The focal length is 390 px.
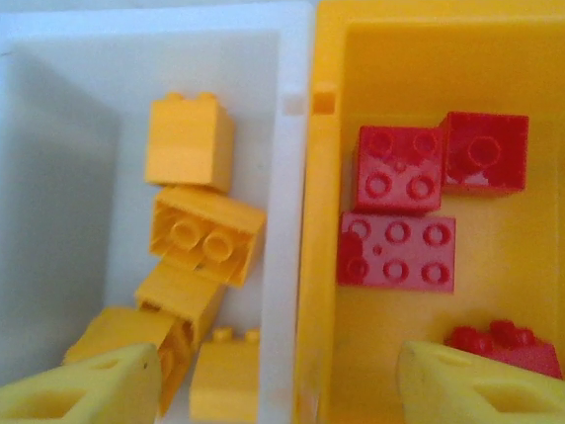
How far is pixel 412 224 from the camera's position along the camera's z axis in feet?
0.543

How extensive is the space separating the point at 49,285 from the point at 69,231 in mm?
25

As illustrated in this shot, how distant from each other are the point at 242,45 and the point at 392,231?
0.095 m

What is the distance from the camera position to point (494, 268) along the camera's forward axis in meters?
0.180

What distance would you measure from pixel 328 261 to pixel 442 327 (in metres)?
0.098

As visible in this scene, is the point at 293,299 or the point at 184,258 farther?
the point at 184,258

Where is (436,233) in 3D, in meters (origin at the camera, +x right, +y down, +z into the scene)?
(0.065, 0.009, 0.166)

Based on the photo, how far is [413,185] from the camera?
148 millimetres

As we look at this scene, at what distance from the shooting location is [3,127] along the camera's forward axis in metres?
0.137

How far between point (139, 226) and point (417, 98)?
0.487 ft

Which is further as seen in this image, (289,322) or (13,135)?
(13,135)

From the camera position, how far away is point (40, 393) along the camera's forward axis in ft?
0.224

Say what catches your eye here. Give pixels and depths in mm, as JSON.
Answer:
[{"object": "white bin", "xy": [290, 224], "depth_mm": 117}, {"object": "orange bin", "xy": [384, 333], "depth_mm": 183}]

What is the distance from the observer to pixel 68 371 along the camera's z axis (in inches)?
2.89

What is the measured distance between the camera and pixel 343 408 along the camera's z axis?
18.0cm

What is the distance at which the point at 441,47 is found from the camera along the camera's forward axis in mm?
126

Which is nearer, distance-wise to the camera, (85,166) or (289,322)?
(289,322)

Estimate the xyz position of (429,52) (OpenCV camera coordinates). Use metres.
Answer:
(0.048, -0.052, 0.128)
